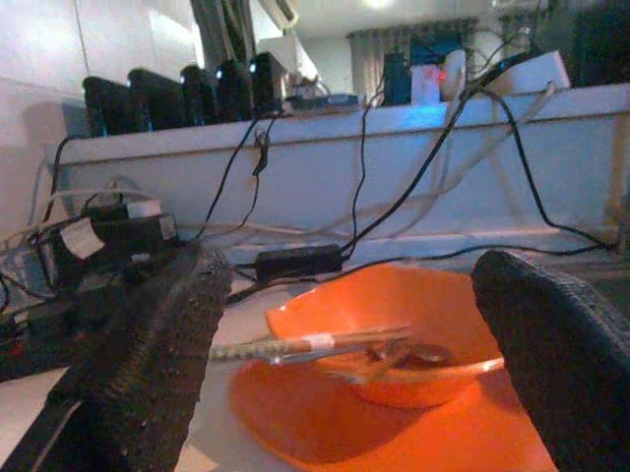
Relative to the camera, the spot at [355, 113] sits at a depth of 56.7 centimetres.
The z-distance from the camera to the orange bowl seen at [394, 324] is 35.8 centimetres.
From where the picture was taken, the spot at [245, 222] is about 64.4 centimetres away.
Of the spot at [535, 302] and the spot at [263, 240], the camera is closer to the spot at [535, 302].
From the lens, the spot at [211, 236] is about 65.6 centimetres away.
